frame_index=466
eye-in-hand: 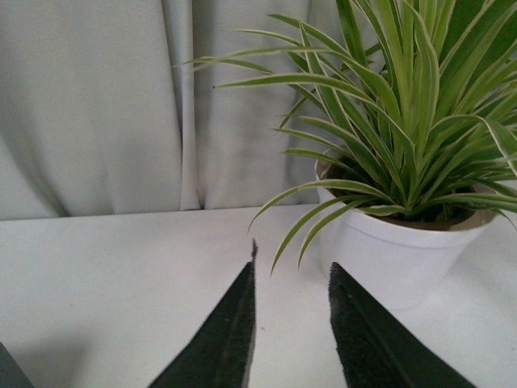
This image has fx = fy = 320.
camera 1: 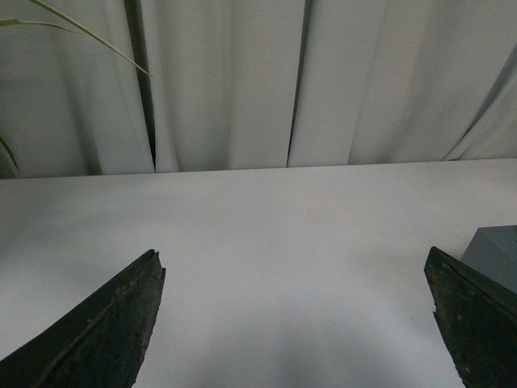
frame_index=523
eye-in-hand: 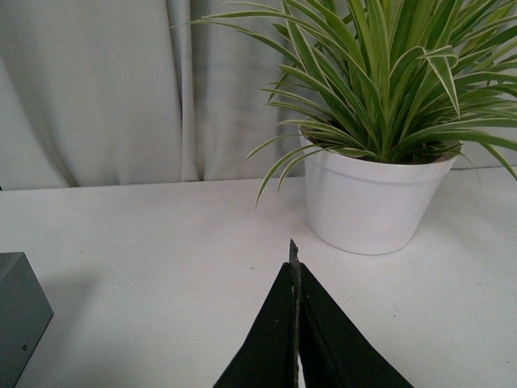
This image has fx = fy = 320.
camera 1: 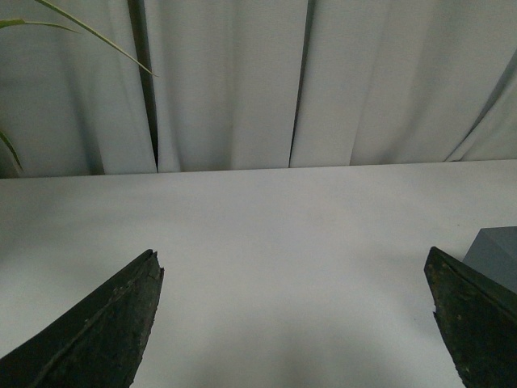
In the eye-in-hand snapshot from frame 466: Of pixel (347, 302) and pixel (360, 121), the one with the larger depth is pixel (360, 121).
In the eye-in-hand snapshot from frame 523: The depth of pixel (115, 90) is 0.44 m.
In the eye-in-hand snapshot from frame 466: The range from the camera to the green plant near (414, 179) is 0.30 m.
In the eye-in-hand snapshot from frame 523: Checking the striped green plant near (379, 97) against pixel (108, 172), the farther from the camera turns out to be pixel (108, 172).
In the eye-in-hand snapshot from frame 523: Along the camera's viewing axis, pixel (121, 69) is 0.42 m out.
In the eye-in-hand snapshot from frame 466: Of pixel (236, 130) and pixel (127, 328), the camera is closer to pixel (127, 328).
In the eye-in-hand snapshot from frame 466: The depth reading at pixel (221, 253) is 0.43 m.
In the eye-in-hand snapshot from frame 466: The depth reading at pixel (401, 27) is 0.23 m.
